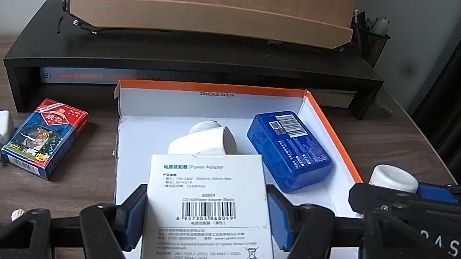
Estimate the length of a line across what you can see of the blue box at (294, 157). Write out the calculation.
True span: about 9.3 cm
Endpoints: (267, 112), (311, 184)
Span in the image = sqrt((311 - 267)^2 + (184 - 112)^2) = 84 px
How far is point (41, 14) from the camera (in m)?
0.352
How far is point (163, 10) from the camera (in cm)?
33.1
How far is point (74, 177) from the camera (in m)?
0.269
